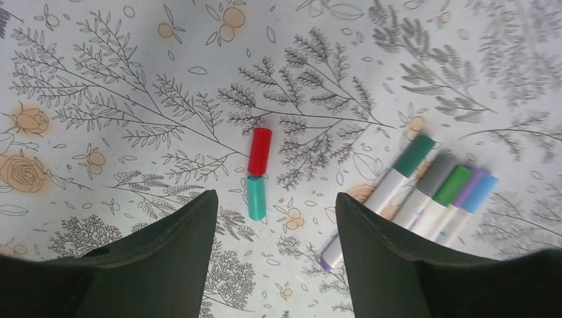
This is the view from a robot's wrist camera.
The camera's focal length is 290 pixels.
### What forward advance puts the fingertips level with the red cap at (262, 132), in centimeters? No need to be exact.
Around 5 centimeters

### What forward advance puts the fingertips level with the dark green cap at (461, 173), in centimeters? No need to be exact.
Around 4 centimeters

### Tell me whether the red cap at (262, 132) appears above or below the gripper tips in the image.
Above

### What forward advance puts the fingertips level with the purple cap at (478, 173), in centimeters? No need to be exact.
Around 4 centimeters

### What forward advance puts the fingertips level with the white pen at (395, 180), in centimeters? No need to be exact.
Around 4 centimeters

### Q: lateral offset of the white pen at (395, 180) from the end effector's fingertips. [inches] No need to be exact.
Right: 3 inches

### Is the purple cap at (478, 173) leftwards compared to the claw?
No

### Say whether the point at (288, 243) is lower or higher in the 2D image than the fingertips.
Lower

